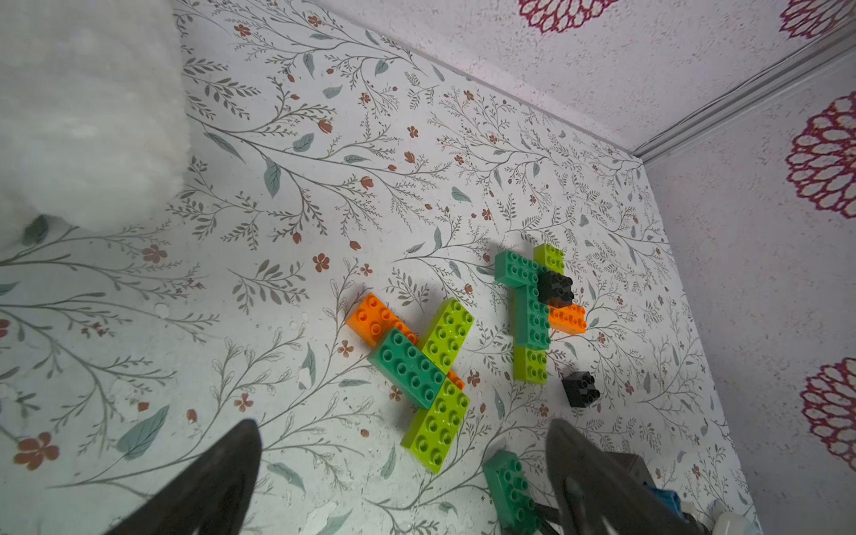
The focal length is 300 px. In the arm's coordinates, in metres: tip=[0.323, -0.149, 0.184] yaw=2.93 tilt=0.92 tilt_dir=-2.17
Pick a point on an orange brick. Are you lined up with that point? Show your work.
Orange brick: at (372, 320)
Where the gripper would land, going straight down: (311, 404)
Error right in the picture ≈ 0.044 m
Error up in the picture ≈ 0.066 m
Picture right, in the arm's axes = (cos(yaw), sin(yaw)) = (cos(2.93), sin(2.93)) = (-0.978, 0.210)
Picture up, in the arm's axes = (-sin(yaw), cos(yaw)) = (-0.210, -0.978)
Move = error right × picture right + error up × picture up = 0.044 × (-0.978, 0.210) + 0.066 × (-0.210, -0.978) = (-0.057, -0.055) m
New position = tip + move = (0.323, -0.149) + (-0.057, -0.055) = (0.266, -0.204) m
Distance to move = √((-0.057)² + (-0.055)²) = 0.079 m
Lined up (within 0.02 m)? 0.079 ≥ 0.02, so no
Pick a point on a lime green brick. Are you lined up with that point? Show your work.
Lime green brick: at (435, 426)
Where the gripper would land, going straight down: (311, 404)
Error right in the picture ≈ 0.097 m
Error up in the picture ≈ -0.018 m
Picture right, in the arm's axes = (cos(yaw), sin(yaw)) = (cos(2.93), sin(2.93)) = (-0.978, 0.210)
Picture up, in the arm's axes = (-sin(yaw), cos(yaw)) = (-0.210, -0.978)
Move = error right × picture right + error up × picture up = 0.097 × (-0.978, 0.210) + (-0.018) × (-0.210, -0.978) = (-0.091, 0.038) m
New position = tip + move = (0.323, -0.149) + (-0.091, 0.038) = (0.232, -0.111) m
Distance to move = √((-0.091)² + 0.038²) = 0.099 m
Lined up (within 0.02 m)? 0.099 ≥ 0.02, so no
